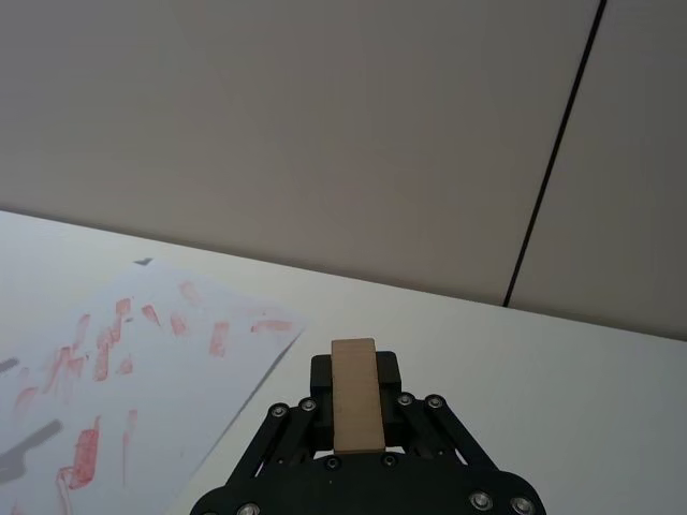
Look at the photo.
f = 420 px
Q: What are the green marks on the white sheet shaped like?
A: The marks on the sheet are mostly red or pinkish rather than green, and they look like streaks and smudges.
Q: The spot at pixel (501, 443) or the point located at (354, 396): which one is farther away from the camera? Use a full sentence.
A: Measured from the camera, the farther of the spot at pixel (501, 443) and the point located at (354, 396) is the spot at pixel (501, 443).
Q: Along the viewing direction, how far away is the spot at pixel (478, 324)? Measure in mm. Use a full sentence.
A: The distance from the camera to the spot at pixel (478, 324) is 401 mm.
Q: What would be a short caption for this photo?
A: Robot gripper with a wooden block beside a smudged sheet
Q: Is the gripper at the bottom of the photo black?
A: Yes, it's black.
Q: What is the direct line distance between the point located at (354, 396) and the spot at pixel (656, 278)? Measure in mm. Use a full sentence.
A: A straight line from the point located at (354, 396) to the spot at pixel (656, 278) would be 385 mm long.
